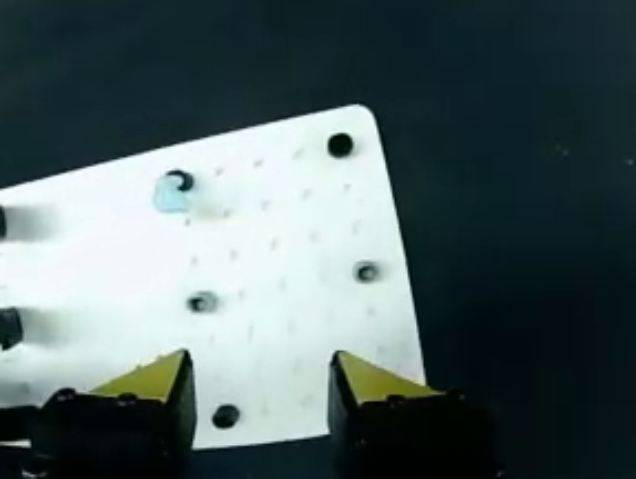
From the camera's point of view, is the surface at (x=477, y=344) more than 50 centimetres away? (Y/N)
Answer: N
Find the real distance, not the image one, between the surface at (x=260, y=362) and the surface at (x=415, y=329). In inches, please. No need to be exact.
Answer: Approximately 3 inches.
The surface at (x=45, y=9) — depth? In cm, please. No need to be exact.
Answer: It's 24 centimetres away.
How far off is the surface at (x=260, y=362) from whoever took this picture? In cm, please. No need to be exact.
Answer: 22 centimetres from the camera.
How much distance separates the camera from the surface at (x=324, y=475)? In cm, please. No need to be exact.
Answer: The depth is 23 centimetres.
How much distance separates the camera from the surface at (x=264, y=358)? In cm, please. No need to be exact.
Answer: The camera is 22 centimetres from the surface at (x=264, y=358).
